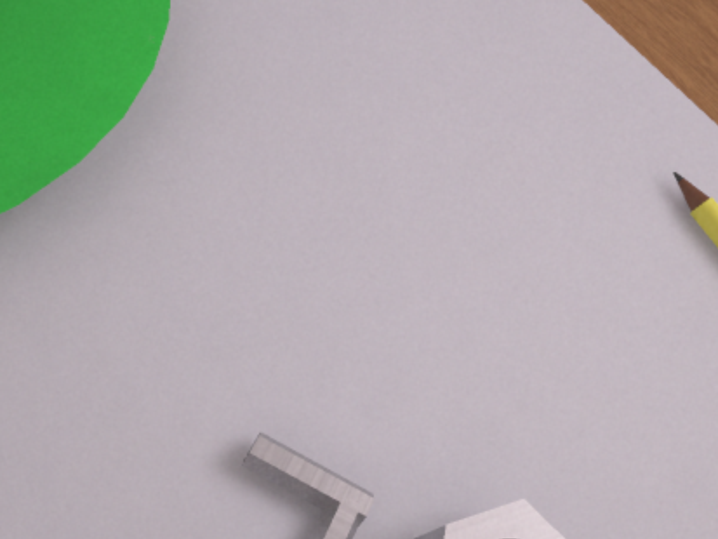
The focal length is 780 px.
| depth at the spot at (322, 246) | 18.6 cm |
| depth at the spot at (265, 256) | 18.0 cm |
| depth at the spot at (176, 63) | 19.6 cm |
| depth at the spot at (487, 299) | 19.4 cm |
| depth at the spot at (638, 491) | 18.2 cm |
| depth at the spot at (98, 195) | 17.4 cm |
